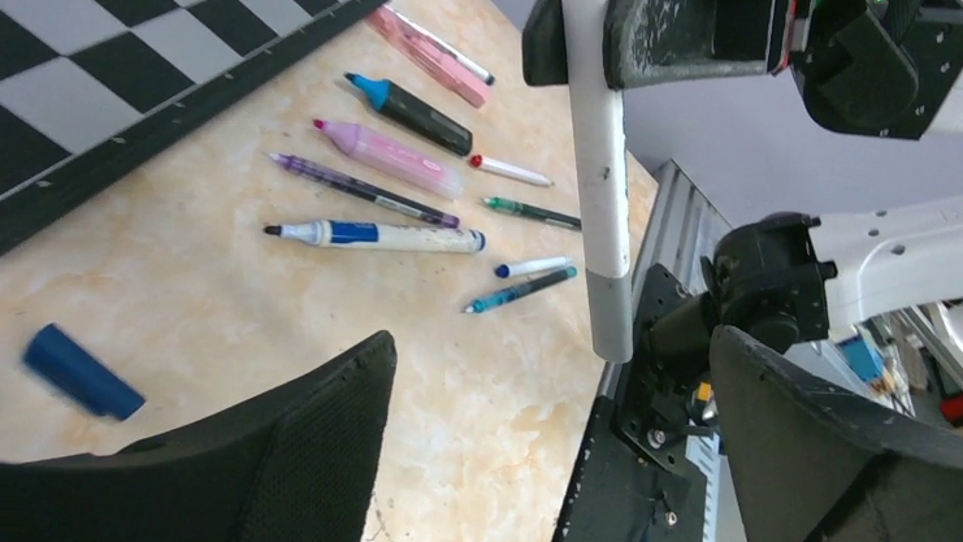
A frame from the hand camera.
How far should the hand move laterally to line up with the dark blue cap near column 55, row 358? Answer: Maybe 6.9 inches left.
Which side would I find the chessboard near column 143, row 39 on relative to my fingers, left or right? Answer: The answer is left.
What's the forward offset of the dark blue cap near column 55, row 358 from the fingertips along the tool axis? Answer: Estimated 0.8 inches.
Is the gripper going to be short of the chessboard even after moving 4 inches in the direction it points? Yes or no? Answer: Yes.
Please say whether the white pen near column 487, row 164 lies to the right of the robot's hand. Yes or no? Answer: No.
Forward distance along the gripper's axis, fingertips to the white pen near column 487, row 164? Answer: Approximately 10.1 inches.
